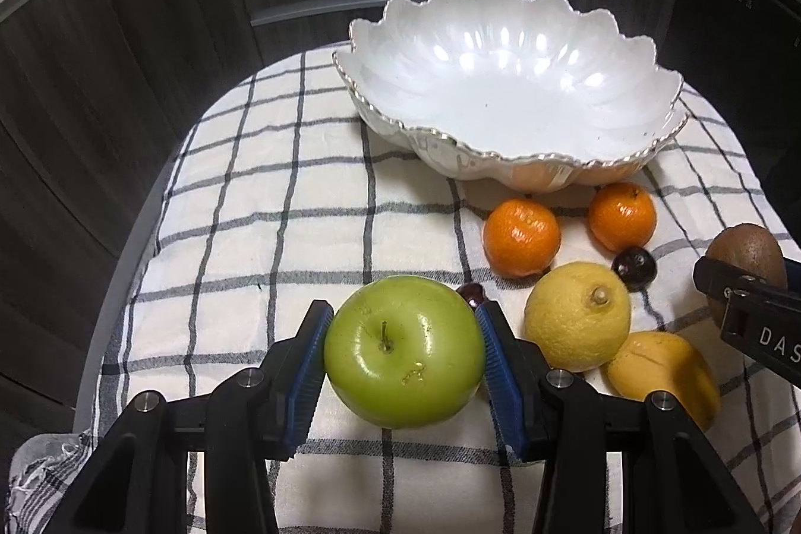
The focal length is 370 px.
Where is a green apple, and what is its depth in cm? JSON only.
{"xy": [403, 350], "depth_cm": 8.9}
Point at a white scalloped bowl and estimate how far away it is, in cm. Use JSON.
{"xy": [525, 92], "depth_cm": 31.6}
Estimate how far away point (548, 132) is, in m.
0.280
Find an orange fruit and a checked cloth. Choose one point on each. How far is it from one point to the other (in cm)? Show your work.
Orange fruit: pixel (522, 232), depth: about 19.3 cm
Checked cloth: pixel (287, 205), depth: about 26.1 cm
Difference across the image: about 15.1 cm
Depth difference = 26.1 - 19.3 = 6.8 cm
Distance = sqrt(difference across the image^2 + depth difference^2) = sqrt(15.1^2 + 6.8^2) = 16.6 cm
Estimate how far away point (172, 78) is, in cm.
80.5
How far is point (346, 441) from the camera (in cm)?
15.9
